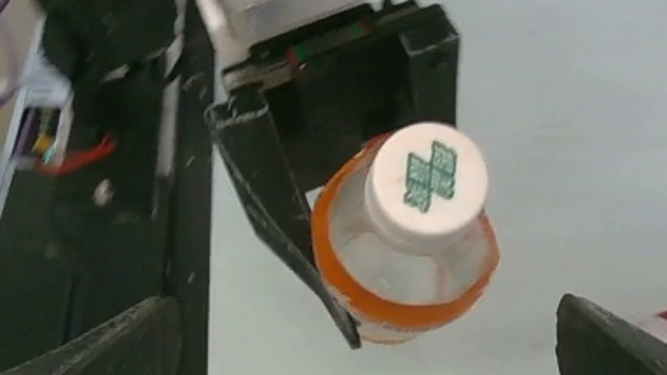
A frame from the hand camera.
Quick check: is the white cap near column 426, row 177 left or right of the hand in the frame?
right

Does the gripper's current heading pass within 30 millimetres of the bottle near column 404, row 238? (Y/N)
Y

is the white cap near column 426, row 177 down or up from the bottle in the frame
up

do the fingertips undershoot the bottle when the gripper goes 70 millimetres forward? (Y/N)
N

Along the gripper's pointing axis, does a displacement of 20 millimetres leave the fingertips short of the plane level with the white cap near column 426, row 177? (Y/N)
Y

